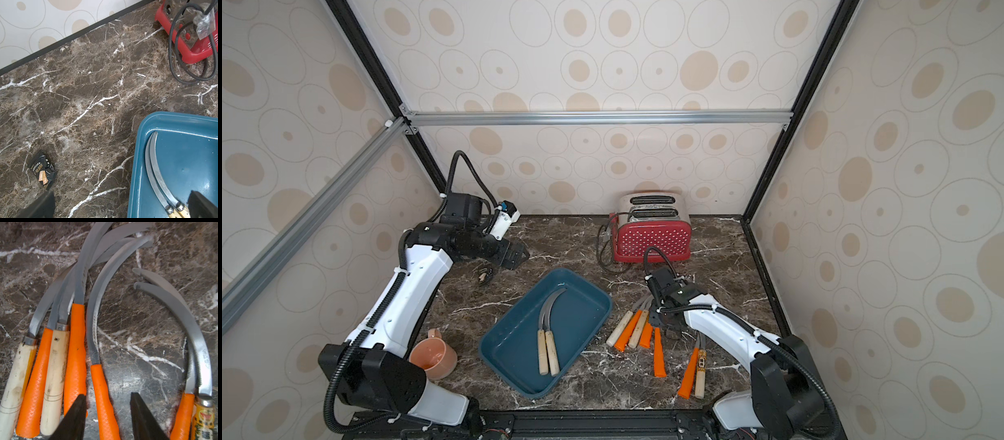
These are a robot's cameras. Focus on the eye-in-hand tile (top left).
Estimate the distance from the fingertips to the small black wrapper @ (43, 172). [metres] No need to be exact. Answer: The small black wrapper @ (43, 172) is 0.29 meters away.
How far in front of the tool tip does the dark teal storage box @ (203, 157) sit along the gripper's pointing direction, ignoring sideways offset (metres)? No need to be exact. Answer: Still 0.20 meters.
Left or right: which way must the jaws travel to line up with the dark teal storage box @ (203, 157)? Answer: From what I can see, right.
